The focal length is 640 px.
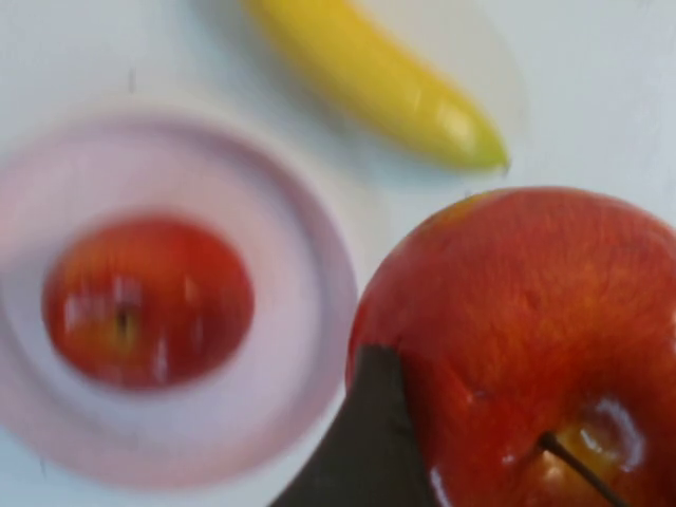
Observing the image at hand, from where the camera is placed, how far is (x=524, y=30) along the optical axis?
29.0 cm

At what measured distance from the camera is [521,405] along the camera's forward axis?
10.2 cm

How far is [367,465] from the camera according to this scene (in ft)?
0.236

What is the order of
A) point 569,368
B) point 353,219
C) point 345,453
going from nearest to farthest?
point 345,453
point 569,368
point 353,219

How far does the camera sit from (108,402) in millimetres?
306

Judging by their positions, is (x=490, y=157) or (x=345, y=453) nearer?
(x=345, y=453)

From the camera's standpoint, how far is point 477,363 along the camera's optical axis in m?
0.102

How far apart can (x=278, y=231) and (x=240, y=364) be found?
0.066 m

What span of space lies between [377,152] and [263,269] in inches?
2.96

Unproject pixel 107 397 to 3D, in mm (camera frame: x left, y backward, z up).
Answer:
(107, -306, -62)

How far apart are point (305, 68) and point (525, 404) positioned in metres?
0.199

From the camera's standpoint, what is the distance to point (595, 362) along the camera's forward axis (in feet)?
0.341

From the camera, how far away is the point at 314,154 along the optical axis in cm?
29.3

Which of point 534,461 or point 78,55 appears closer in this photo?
point 534,461

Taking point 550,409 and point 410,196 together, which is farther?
point 410,196

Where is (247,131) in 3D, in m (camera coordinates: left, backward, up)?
(0.039, -0.291, 0.062)

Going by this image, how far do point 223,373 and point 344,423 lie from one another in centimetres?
22.9

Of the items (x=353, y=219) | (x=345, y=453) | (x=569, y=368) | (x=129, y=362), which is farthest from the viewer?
(x=353, y=219)

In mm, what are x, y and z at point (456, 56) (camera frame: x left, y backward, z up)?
(-55, -292, 96)

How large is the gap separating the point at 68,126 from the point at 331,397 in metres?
0.171

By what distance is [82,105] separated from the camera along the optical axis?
0.290 metres

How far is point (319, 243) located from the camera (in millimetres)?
293

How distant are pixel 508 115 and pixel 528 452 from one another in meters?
0.219
